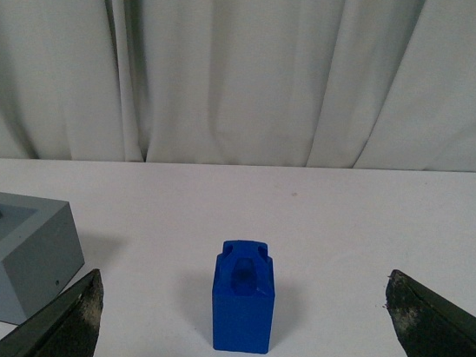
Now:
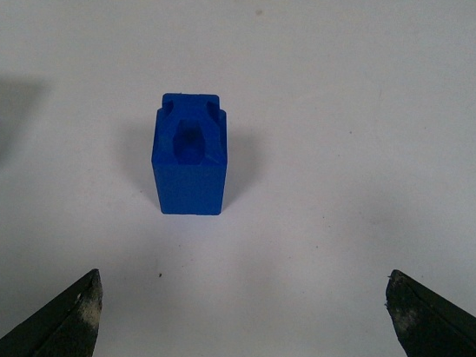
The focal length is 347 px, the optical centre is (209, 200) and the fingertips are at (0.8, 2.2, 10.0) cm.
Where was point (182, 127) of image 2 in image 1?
[238, 265]
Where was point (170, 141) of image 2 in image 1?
[229, 275]
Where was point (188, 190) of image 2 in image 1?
[239, 323]
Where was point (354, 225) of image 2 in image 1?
out of view
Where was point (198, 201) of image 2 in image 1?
[248, 335]
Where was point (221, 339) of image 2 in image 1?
out of view
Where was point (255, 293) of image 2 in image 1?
out of view
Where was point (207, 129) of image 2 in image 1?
[259, 266]
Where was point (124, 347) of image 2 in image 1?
out of view
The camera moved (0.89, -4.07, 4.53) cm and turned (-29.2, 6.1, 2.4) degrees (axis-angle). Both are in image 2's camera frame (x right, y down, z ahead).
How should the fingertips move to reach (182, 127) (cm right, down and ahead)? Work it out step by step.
Match in image 1: (238, 265)
Lens distortion: small
Corrected for the turn = (238, 265) rotated by (29.2, -6.1, -2.4) degrees = (199, 83)
Parallax in y = 83 − 127 = -44 px
Pixels from centre = 83 − 200 = -117 px
Depth = (focal length × move down − pixels from centre × move ahead) / parallax = (347 × (-4.07) − (-117) × 4.53) / (-44) = (-1412.29 − (-530.01)) / (-44) = -882.28 / (-44) = 20.1 cm
Right of the camera = (x − centre x) × depth / focal length = (182 − 209) × 20.1 / 347 = -1.6 cm
Down from the camera = (y − centre y) × depth / focal length = (127 − 200) × 20.1 / 347 = -4.2 cm
From the fingertips = (right, down, depth) − fingertips = (-1.6, -4.2, 20.1) − (0.8, 2.2, 10.0) = (-2.4, -6.4, 10.1) cm
Is that point where the fingertips would close? no
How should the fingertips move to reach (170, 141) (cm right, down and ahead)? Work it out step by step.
Match in image 1: (229, 275)
Lens distortion: small
Corrected for the turn = (229, 275) rotated by (29.2, -6.1, -2.4) degrees = (191, 94)
Parallax in y = 94 − 141 = -47 px
Pixels from centre = 94 − 200 = -106 px
Depth = (focal length × move down − pixels from centre × move ahead) / parallax = (347 × (-4.07) − (-106) × 4.53) / (-47) = (-1412.29 − (-480.18)) / (-47) = -932.11 / (-47) = 19.8 cm
Right of the camera = (x − centre x) × depth / focal length = (170 − 209) × 19.8 / 347 = -2.2 cm
Down from the camera = (y − centre y) × depth / focal length = (141 − 200) × 19.8 / 347 = -3.4 cm
From the fingertips = (right, down, depth) − fingertips = (-2.2, -3.4, 19.8) − (0.8, 2.2, 10.0) = (-3.0, -5.6, 9.8) cm
Is that point where the fingertips would close? no
